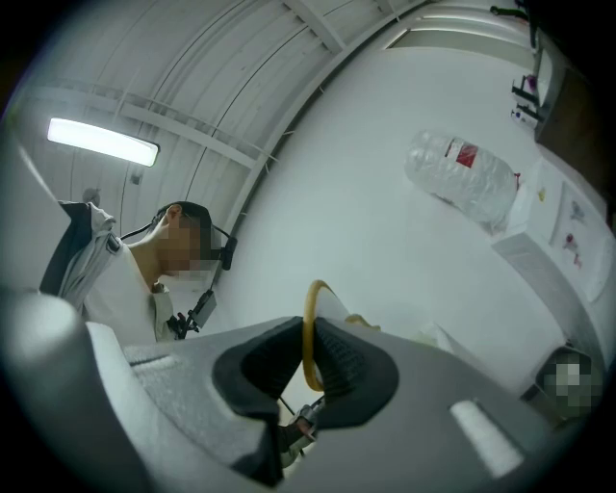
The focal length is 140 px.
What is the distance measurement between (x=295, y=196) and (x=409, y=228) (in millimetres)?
823

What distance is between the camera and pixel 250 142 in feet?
4.06

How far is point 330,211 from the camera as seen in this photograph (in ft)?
2.89

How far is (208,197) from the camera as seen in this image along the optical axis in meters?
1.36

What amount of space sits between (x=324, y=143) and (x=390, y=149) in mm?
531

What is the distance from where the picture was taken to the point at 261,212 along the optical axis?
1.41m

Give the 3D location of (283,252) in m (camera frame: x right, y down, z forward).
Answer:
(-0.204, 0.062, 1.096)

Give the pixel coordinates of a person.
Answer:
(126, 288)

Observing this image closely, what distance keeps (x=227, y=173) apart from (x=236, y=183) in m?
0.14

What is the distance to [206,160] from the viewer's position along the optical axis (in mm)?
1147

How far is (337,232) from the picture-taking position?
2.723 feet

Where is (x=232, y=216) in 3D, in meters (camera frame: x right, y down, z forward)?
(-0.880, -0.323, 1.521)

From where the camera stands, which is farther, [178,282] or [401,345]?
[178,282]

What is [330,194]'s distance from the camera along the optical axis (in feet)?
2.95

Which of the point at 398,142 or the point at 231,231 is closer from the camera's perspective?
the point at 398,142

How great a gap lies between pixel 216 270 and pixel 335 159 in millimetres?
1989

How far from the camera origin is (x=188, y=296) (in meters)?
1.62

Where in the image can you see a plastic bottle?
(461, 178)

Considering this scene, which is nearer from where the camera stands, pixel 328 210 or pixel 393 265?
pixel 393 265
